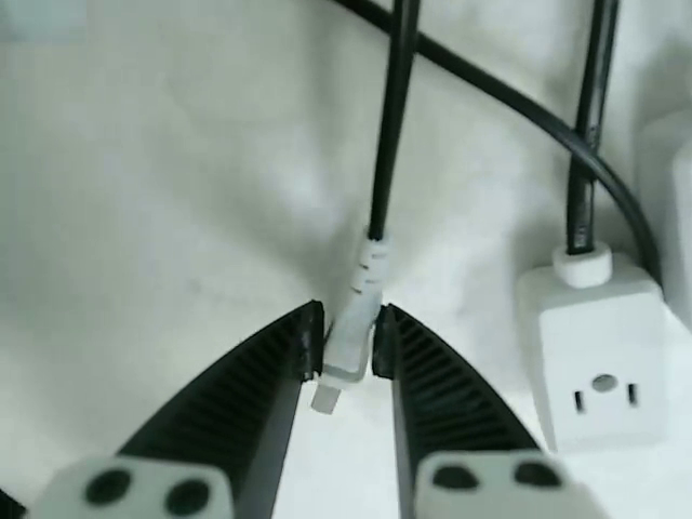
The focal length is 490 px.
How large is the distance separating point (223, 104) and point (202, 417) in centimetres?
6.6

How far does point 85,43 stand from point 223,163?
37 millimetres

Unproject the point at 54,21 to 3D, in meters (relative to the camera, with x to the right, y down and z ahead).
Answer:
(-0.059, -0.048, 0.102)

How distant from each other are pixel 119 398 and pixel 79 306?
1.41 inches

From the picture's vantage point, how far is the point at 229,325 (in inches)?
5.52

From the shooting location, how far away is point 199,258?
0.130 metres

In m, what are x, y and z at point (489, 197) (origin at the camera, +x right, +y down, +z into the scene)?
(0.035, -0.013, 0.117)

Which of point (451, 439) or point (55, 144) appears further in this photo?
point (55, 144)

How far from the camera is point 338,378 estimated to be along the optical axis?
12.8 centimetres

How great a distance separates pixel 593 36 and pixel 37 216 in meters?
0.134

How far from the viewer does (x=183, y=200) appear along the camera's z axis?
12.2cm

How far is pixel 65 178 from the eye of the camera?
12.0 centimetres

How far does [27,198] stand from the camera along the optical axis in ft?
0.404

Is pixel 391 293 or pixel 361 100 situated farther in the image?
pixel 391 293

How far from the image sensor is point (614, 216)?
117 millimetres

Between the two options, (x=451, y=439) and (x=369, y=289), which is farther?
(x=369, y=289)

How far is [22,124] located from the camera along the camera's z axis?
0.374ft
